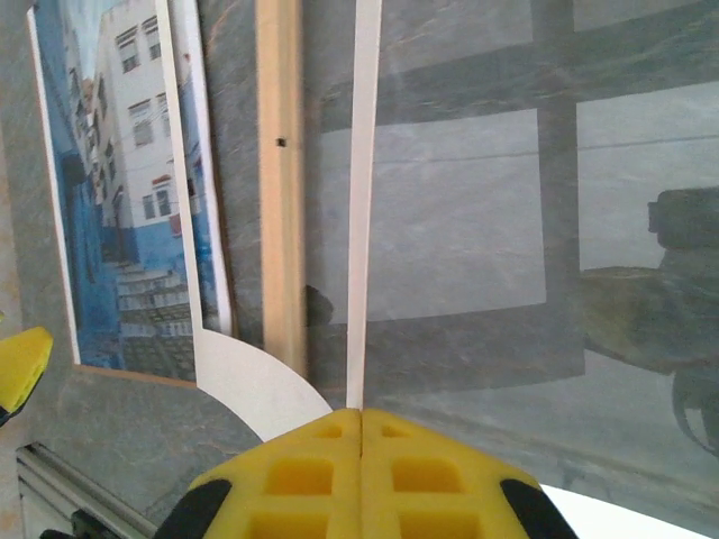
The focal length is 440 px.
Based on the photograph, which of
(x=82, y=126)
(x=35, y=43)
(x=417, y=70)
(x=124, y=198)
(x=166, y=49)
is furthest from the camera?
(x=35, y=43)

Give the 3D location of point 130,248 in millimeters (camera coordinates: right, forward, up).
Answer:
(-214, 401, 16)

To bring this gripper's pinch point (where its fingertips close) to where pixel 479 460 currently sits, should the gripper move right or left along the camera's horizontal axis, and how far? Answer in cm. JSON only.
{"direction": "right", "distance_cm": 1.8}

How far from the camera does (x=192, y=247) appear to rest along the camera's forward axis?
1.129 feet

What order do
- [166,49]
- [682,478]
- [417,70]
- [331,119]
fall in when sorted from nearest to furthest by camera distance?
[682,478], [417,70], [331,119], [166,49]

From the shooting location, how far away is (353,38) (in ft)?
0.80

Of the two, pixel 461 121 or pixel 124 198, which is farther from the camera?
pixel 124 198

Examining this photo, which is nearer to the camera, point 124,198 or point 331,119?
point 331,119

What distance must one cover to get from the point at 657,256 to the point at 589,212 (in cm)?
3.1

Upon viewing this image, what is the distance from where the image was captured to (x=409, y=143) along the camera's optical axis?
9.05 inches

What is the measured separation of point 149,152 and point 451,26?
10.77 inches

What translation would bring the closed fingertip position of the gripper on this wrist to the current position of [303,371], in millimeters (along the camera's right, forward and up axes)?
(-38, 182, -31)

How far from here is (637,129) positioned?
0.562ft

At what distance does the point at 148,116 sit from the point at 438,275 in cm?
28.9

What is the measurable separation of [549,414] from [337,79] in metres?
0.21

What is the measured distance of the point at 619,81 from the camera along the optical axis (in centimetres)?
17.3

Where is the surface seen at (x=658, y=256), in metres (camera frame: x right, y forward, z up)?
(0.116, 0.171, 0.004)

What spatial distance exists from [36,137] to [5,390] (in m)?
0.33

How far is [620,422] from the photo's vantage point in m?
0.18

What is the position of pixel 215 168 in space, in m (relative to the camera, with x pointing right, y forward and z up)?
(-0.109, 0.322, 0.071)

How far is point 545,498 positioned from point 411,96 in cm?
20.5

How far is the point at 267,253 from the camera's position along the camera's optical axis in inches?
10.42

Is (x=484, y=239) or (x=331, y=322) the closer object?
(x=484, y=239)

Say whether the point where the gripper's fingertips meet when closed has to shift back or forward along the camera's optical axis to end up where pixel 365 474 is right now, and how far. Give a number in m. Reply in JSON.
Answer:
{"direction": "back", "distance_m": 0.027}

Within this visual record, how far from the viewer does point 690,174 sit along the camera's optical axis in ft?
0.54

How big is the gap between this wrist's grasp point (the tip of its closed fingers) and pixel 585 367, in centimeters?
13.7

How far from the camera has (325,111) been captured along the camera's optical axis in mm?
260
